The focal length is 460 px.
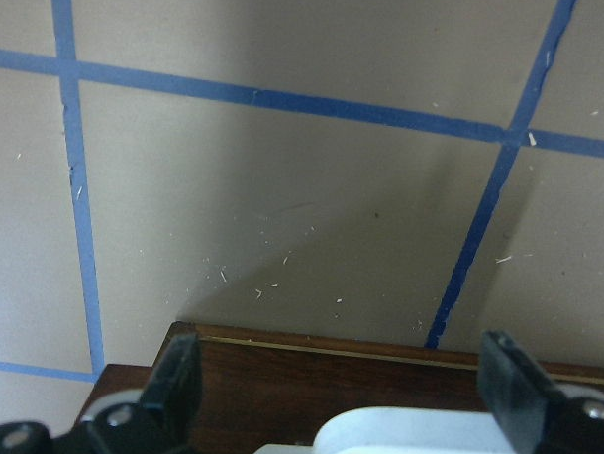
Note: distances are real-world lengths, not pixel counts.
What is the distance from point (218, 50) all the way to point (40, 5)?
0.089 metres

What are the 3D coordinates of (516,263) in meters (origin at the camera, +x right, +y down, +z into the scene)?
(0.134, 0.023, 0.289)

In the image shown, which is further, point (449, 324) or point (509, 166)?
point (449, 324)

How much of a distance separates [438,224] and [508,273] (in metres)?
0.060

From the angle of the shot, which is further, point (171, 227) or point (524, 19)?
point (171, 227)

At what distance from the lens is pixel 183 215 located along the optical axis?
282mm

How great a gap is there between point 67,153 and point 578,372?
0.365 m

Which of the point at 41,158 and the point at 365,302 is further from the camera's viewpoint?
the point at 365,302

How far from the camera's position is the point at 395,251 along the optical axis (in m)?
0.289

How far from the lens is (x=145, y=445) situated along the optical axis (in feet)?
0.270

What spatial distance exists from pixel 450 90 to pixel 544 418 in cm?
18.1

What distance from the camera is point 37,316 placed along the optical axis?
328mm

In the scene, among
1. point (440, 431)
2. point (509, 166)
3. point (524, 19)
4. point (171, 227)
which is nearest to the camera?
point (440, 431)

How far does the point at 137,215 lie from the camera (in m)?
0.283

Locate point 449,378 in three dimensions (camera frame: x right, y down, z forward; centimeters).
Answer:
(9.7, 10.0, 30.6)

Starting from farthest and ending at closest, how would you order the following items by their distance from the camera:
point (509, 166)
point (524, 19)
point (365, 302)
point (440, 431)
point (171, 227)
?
point (365, 302) > point (171, 227) > point (509, 166) > point (524, 19) > point (440, 431)

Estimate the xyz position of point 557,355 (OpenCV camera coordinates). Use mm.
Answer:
(182, 91, 327)

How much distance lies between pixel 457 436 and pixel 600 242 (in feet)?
0.550

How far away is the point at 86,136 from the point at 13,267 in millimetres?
116

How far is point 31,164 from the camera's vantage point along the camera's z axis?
26.9cm

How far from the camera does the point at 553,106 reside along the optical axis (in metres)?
0.240

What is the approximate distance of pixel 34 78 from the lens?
244 millimetres

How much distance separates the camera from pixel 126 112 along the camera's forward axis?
251 mm
